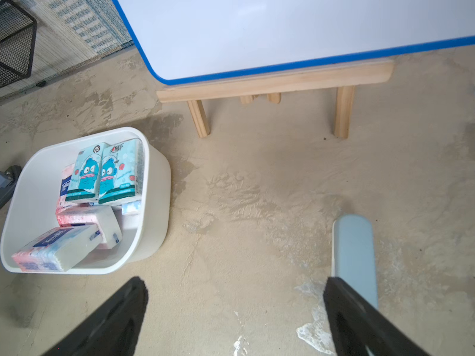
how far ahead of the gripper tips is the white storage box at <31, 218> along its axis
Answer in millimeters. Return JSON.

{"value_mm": 176}

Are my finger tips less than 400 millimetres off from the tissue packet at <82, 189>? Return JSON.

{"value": true}

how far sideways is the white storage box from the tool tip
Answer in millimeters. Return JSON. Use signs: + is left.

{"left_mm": 308}

